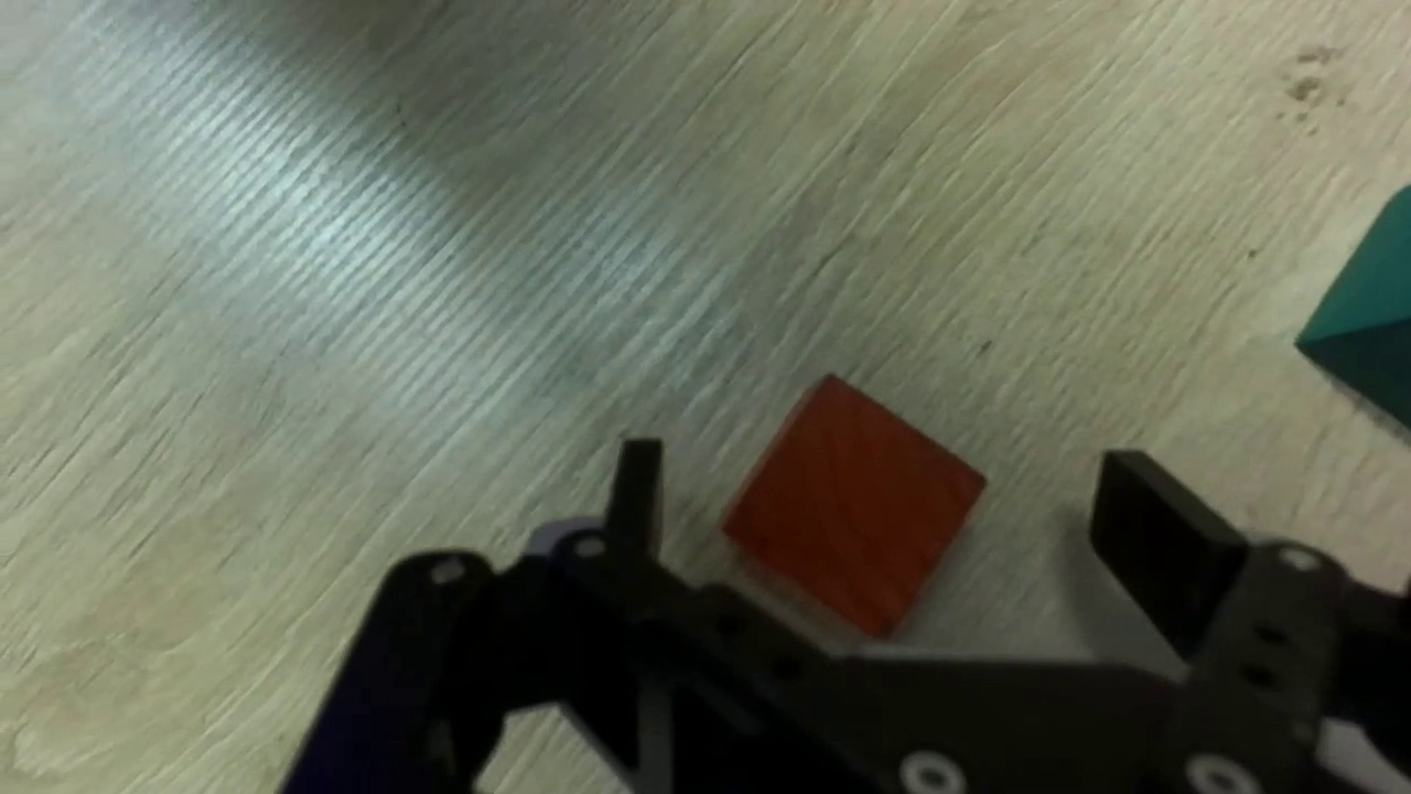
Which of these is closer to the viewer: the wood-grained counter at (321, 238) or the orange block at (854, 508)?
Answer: Looks like the orange block.
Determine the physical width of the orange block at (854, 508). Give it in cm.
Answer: About 4.4 cm.
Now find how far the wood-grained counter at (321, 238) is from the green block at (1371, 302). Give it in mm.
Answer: roughly 252 mm
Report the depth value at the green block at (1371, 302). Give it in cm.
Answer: 18.7 cm, roughly.
